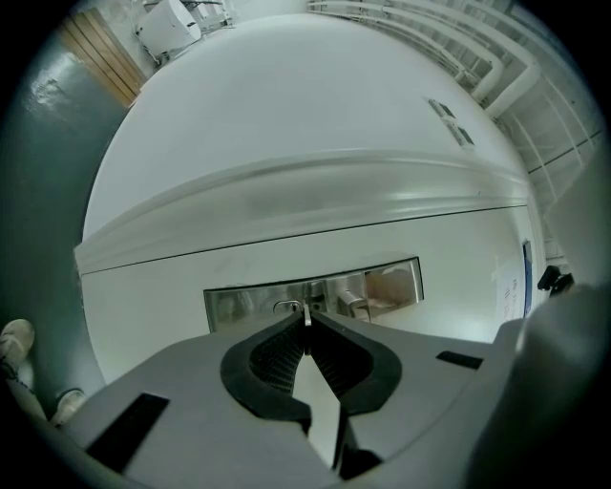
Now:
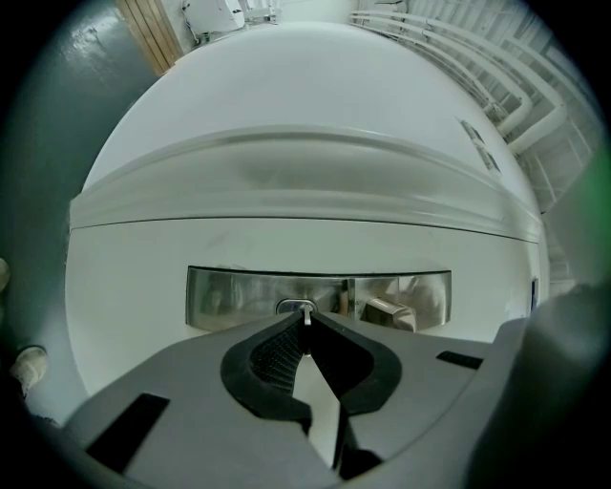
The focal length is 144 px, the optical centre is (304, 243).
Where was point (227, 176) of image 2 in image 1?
[217, 215]
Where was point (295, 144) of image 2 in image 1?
[265, 178]
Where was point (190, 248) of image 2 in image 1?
[202, 276]
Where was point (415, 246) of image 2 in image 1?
[380, 243]
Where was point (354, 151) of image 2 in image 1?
[315, 173]
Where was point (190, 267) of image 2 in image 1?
[205, 291]
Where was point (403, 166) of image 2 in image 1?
[361, 175]
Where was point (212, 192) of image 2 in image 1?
[209, 230]
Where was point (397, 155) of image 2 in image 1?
[354, 166]
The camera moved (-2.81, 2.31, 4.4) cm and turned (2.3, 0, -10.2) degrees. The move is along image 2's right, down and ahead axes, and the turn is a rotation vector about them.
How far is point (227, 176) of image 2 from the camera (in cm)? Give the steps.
In image 1: (217, 215)
Lens distortion: too large to triangulate
Estimated depth ≈ 14.8 cm
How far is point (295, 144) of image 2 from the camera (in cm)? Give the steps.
In image 1: (265, 178)
Lens distortion: too large to triangulate
Estimated depth ≈ 15.1 cm
